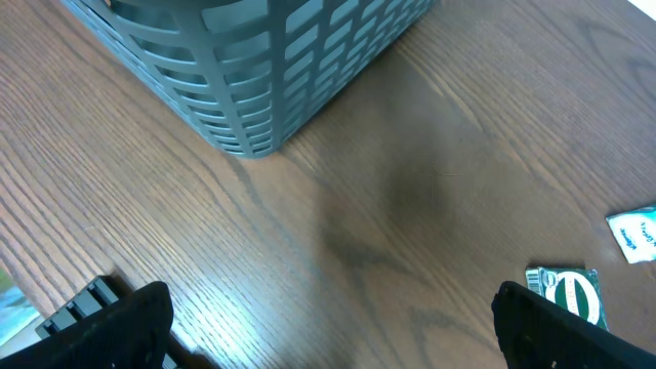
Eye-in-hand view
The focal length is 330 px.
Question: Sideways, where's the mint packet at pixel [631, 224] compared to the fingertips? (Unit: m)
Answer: Maybe 0.327 meters right.

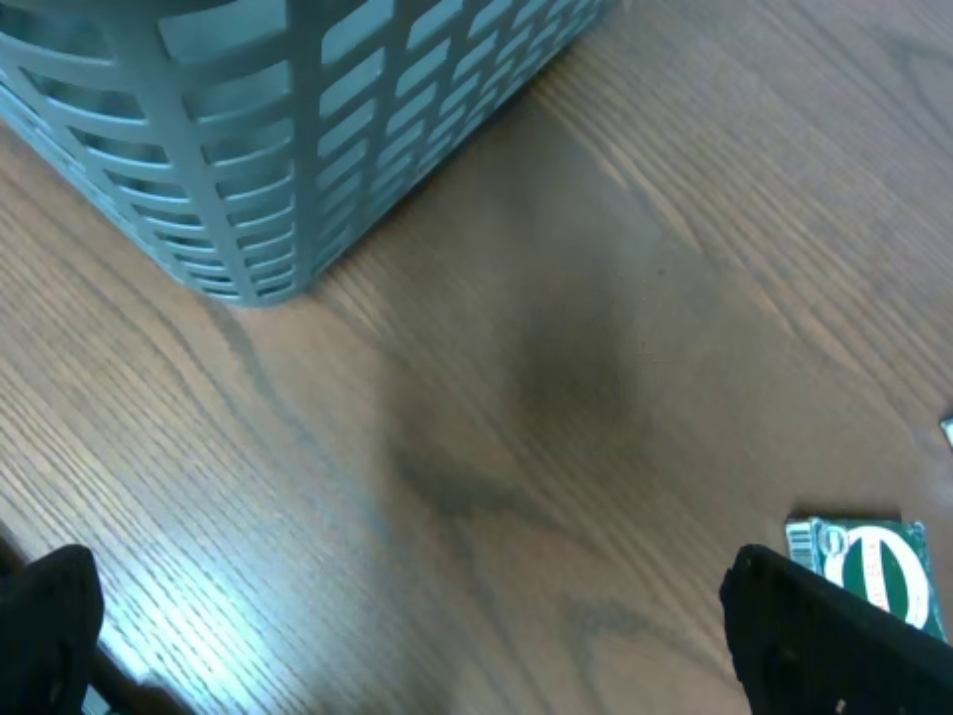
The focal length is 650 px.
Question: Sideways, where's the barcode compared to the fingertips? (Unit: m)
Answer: Maybe 0.206 meters right.

